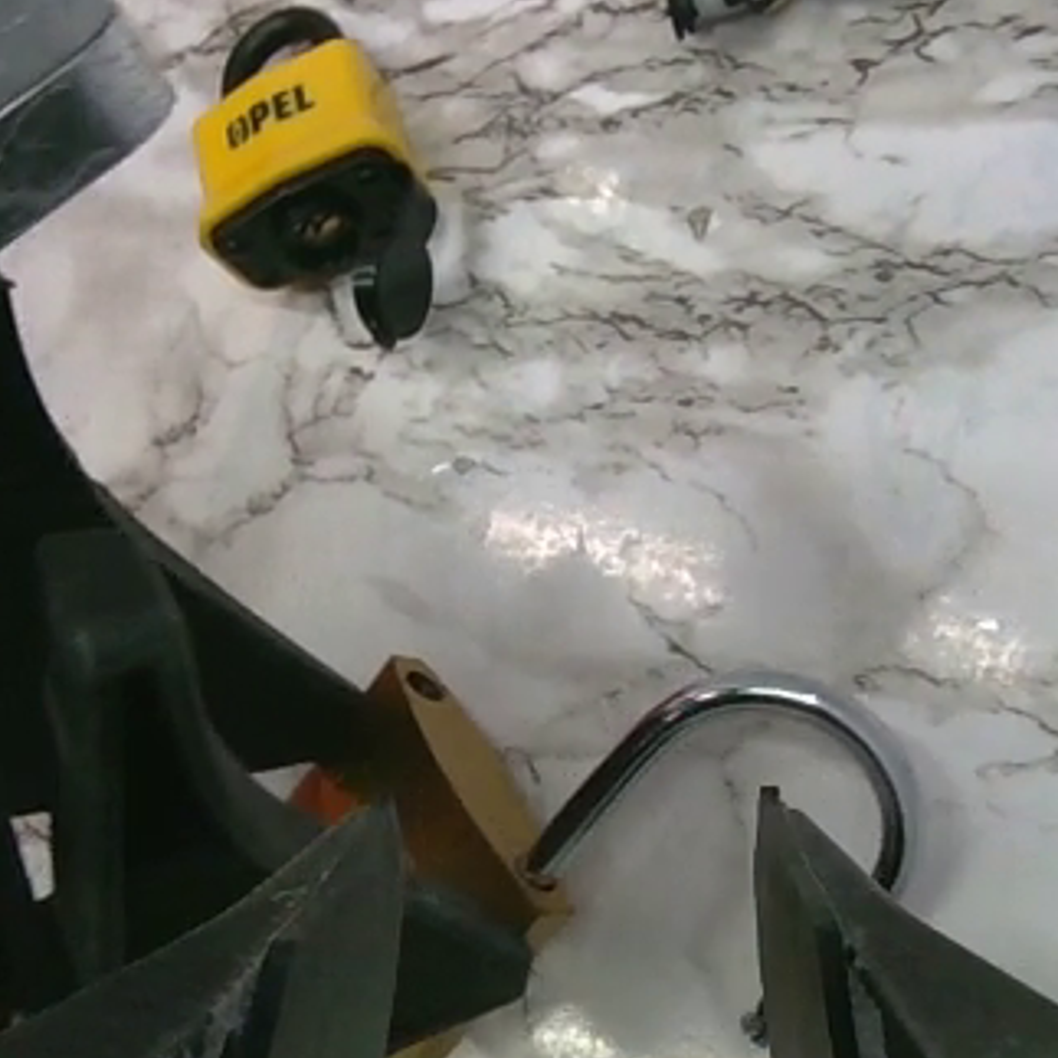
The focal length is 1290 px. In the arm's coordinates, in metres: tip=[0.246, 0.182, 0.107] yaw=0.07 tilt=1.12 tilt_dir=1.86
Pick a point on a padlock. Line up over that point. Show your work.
Padlock: pixel (470, 830)
Going straight down, the gripper lands at: (808, 876)
Gap right in the picture ≈ -0.052 m
Gap up in the picture ≈ 0.009 m
Picture right, in the arm's axes = (cos(yaw), sin(yaw)) = (cos(0.07), sin(0.07)) = (0.998, 0.070)
Picture up, in the arm's axes = (-sin(yaw), cos(yaw)) = (-0.070, 0.998)
Move = gap right * picture right + gap up * picture up = -0.052 * (0.998, 0.070) + 0.009 * (-0.070, 0.998) = (-0.053, 0.005) m
Goal = tip + move = (0.246, 0.182) + (-0.053, 0.005) = (0.193, 0.187) m
Distance to move = sqrt((-0.053)^2 + 0.005^2) = 0.053 m
Lined up before moving (within 0.02 m)? 0.053 >= 0.02, so no
